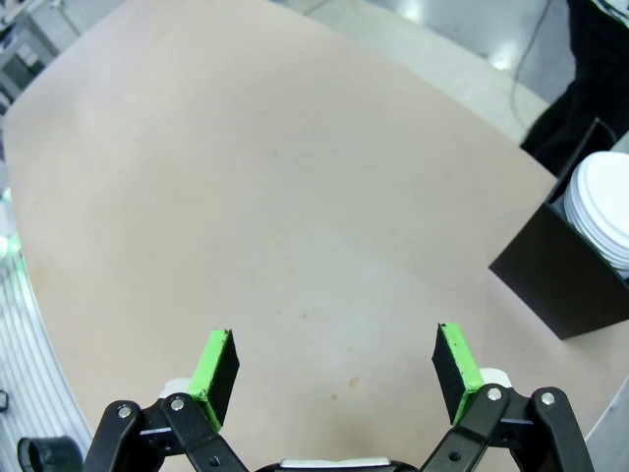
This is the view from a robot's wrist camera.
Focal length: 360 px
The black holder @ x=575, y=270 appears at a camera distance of 0.208 metres.
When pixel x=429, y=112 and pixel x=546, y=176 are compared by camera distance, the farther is pixel x=429, y=112.
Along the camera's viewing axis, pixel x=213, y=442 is 0.075 metres out.
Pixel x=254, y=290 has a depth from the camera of 0.355 metres.
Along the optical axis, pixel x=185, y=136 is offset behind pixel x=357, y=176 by 0.066 metres.
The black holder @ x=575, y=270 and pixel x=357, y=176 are 0.242 metres apart.
